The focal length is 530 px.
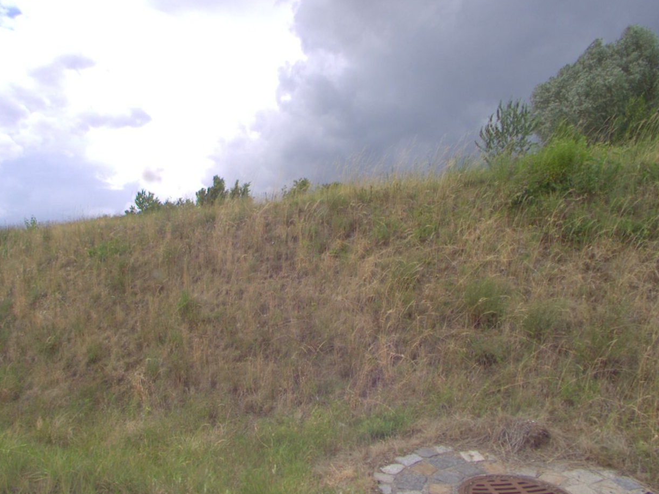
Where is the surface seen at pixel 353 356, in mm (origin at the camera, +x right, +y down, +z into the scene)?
(292, 1291, 6406)

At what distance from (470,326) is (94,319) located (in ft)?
21.9

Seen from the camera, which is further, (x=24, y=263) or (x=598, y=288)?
(x=24, y=263)

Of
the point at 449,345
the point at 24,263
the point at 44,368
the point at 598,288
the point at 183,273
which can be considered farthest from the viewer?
the point at 24,263

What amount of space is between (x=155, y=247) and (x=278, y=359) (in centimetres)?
561

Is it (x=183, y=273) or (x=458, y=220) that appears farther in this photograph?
(x=183, y=273)

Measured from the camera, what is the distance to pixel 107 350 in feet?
27.4

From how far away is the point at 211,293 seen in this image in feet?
29.1

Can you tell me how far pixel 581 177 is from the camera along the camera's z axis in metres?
8.57

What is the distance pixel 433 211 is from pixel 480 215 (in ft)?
2.60

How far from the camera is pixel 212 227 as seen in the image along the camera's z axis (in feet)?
37.3

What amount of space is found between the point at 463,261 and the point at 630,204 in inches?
91.3

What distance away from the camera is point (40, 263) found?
42.5ft

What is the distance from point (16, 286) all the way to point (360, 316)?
9417 mm

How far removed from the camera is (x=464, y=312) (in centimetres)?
688

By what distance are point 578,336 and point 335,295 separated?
128 inches

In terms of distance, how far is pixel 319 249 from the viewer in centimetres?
914

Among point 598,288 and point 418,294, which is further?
point 418,294

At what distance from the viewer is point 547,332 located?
6.05m

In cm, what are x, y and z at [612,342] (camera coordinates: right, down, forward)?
(284, 94, 557)

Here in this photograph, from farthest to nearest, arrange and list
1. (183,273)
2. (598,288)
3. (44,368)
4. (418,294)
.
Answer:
(183,273) > (44,368) > (418,294) > (598,288)

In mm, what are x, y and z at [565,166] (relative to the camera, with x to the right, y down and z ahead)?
(3670, -1204, 8749)

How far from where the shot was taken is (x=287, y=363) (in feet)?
22.5
